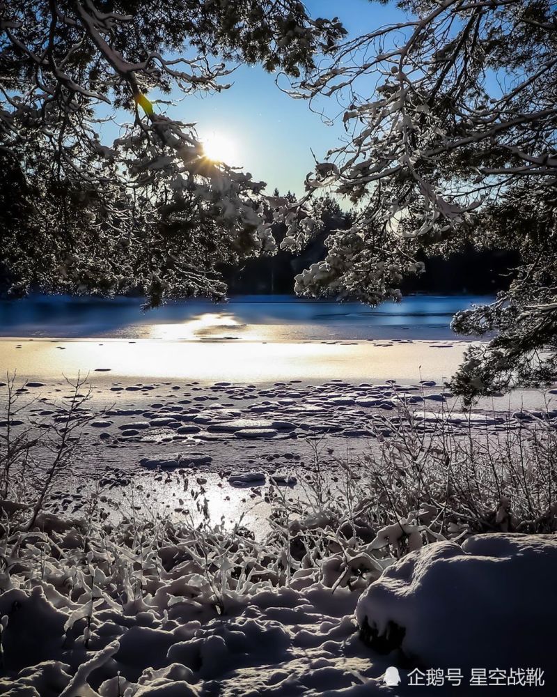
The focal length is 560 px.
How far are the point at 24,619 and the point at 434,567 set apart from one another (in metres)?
1.71

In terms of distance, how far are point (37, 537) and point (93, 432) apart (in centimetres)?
264

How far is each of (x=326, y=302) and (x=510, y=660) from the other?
1419 inches

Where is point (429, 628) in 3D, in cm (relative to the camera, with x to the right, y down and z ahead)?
(52, 96, 193)

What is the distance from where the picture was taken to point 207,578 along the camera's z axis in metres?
2.56

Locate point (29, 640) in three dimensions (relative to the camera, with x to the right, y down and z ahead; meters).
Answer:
(-1.02, 1.19, 2.30)

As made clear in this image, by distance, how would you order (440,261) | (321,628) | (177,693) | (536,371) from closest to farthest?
(177,693) < (321,628) < (536,371) < (440,261)

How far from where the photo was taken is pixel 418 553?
2.32 meters

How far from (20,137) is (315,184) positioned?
6.21 ft

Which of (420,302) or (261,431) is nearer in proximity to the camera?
(261,431)

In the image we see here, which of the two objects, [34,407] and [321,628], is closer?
[321,628]

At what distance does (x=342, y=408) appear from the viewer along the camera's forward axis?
23.8 ft

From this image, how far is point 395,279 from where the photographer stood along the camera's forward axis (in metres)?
3.87

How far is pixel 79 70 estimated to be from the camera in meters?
4.02

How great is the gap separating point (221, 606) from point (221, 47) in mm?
3650

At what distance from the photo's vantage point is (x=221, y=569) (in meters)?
2.58

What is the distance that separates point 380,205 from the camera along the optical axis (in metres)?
3.52

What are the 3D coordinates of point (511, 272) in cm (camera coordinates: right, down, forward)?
(192, -63, 462)

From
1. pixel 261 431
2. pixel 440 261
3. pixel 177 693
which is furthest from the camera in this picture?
pixel 440 261

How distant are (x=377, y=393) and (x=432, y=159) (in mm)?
5226

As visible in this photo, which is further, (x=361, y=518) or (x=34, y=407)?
(x=34, y=407)

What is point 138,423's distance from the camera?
659 centimetres

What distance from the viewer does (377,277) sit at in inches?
149
